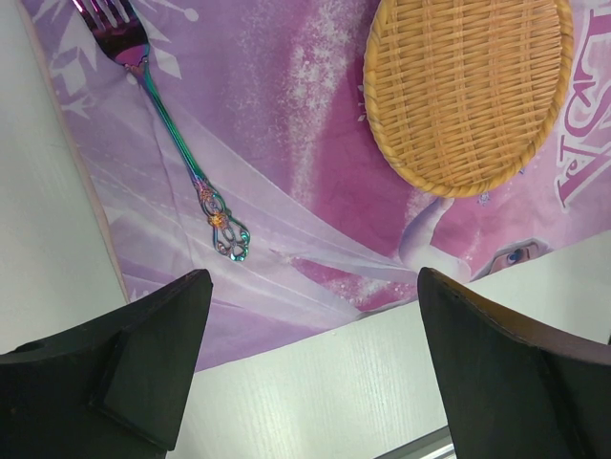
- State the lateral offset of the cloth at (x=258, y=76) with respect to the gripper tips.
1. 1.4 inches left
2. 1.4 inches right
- 1. 1.4 inches left
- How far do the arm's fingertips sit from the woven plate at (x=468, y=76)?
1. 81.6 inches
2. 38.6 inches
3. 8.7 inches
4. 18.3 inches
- 3. 8.7 inches
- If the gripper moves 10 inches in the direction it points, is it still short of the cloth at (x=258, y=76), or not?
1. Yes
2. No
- 2. No
